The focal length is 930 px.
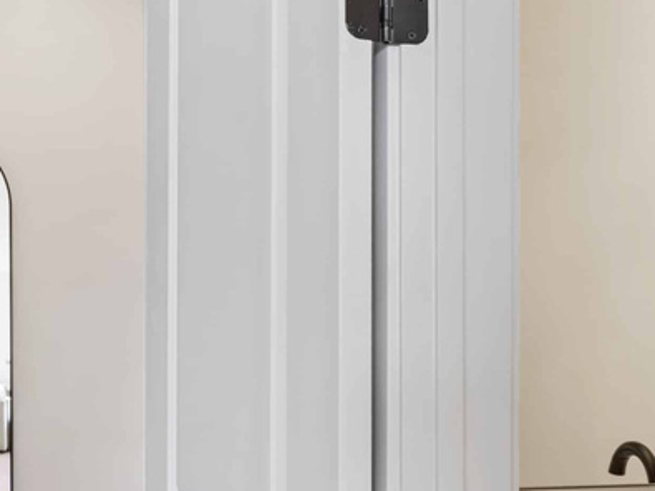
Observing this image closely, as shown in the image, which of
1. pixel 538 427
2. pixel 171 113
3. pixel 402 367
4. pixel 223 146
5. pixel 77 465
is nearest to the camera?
pixel 402 367

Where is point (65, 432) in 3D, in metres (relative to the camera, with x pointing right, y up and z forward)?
(-0.87, -0.62, 2.98)

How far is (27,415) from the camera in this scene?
2963 millimetres

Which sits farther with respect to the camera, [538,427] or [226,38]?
[538,427]

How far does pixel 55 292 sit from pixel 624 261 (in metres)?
1.88

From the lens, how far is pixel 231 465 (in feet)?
3.35

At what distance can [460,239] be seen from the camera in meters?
0.83

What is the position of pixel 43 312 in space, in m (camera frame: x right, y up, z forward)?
(-0.94, -0.22, 3.01)

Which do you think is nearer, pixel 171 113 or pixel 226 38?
pixel 226 38

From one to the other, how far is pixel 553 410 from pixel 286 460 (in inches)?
42.3

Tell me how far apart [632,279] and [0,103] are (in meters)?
2.11

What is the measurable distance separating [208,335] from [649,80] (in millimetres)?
1228

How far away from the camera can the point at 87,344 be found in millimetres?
3032

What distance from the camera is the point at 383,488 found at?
793 mm

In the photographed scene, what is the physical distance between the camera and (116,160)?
3.13 meters

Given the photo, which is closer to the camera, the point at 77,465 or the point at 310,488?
the point at 310,488

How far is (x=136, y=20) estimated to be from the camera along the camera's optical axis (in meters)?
3.20

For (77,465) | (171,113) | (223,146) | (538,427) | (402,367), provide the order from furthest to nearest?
(77,465)
(538,427)
(171,113)
(223,146)
(402,367)

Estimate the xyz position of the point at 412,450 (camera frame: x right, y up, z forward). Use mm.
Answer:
(73, -179, 794)

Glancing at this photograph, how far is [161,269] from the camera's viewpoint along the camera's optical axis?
1320 mm

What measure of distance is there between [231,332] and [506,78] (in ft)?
1.31

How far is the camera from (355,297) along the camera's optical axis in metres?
0.81

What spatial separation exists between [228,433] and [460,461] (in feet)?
1.06
